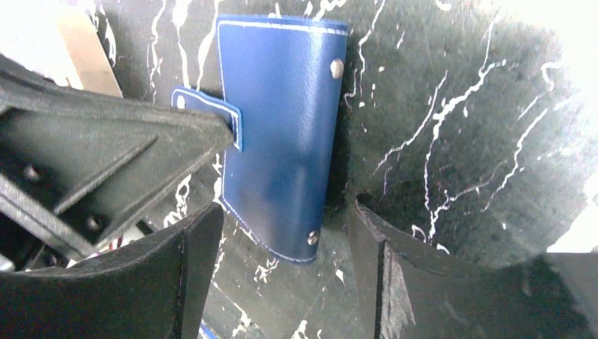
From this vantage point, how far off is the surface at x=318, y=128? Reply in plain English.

The surface at x=318, y=128 appears at a camera distance of 12.0 cm.

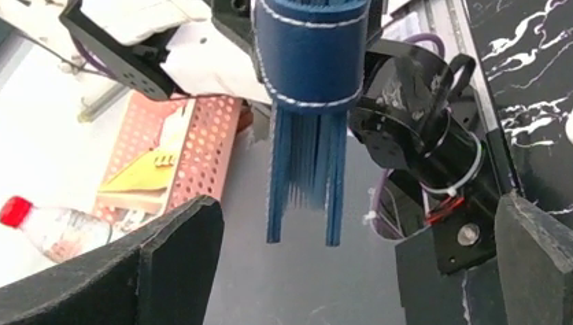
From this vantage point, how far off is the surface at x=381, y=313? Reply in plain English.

The surface at x=381, y=313 appears at a camera distance of 50.3 cm.

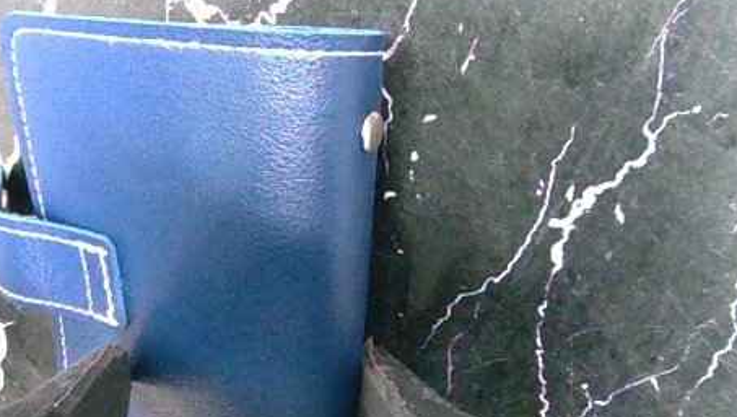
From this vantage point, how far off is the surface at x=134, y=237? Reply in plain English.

The surface at x=134, y=237 appears at a camera distance of 13.1 cm.

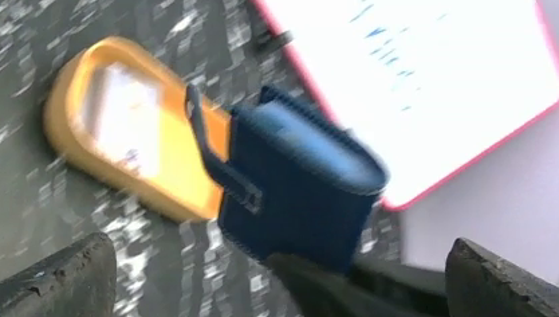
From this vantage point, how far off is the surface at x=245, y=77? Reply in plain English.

The surface at x=245, y=77 appears at a camera distance of 66.5 cm.

